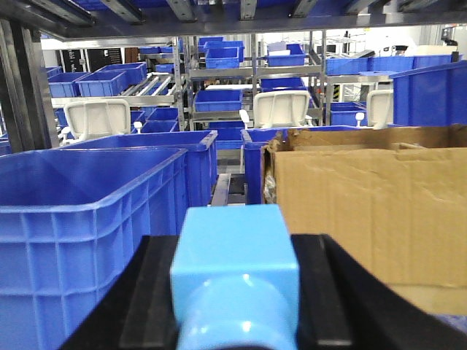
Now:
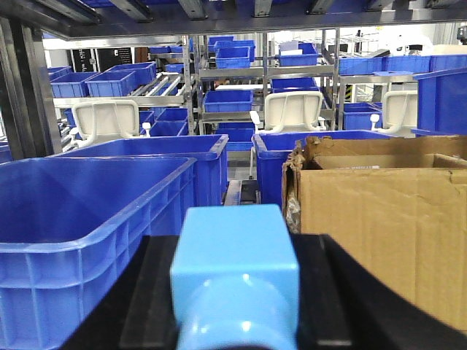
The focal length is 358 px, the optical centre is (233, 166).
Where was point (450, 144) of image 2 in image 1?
[414, 134]
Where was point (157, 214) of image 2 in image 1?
[153, 192]
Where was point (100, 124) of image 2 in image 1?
[92, 123]
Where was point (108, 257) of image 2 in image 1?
[115, 220]
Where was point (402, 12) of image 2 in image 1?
[377, 16]
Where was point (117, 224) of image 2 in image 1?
[122, 194]
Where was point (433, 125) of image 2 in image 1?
[406, 121]
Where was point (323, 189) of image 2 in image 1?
[294, 168]
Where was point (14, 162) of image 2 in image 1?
[20, 153]
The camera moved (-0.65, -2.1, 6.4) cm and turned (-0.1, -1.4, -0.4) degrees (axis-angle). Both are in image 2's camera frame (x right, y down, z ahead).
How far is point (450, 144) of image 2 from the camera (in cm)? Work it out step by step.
Match in image 1: (414, 134)
Lens distortion: small
Corrected for the turn = (414, 134) rotated by (0.1, 1.4, 0.4) degrees = (425, 134)
Shift in x = 425 - 450 = -25 px
Pixels from centre = 425 - 233 = 192 px
Depth = (focal length · move right - pixels from centre · move ahead) / shift = (358 · (-0.65) - 192 · 6.4) / (-25) = (-232.7 - 1228.8) / (-25) = -1461.5 / (-25) = 58.5 cm
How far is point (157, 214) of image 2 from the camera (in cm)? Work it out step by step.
Match in image 1: (153, 192)
Lens distortion: small
Corrected for the turn = (153, 192) rotated by (0.1, 1.4, 0.4) degrees = (162, 191)
Shift in y = 191 - 214 = -23 px
Pixels from centre = 191 - 166 = 25 px
Depth = (focal length · move down - pixels from centre · move ahead) / shift = (358 · (-2.1) - 25 · 6.4) / (-23) = (-751.8 - 160) / (-23) = -911.8 / (-23) = 39.6 cm
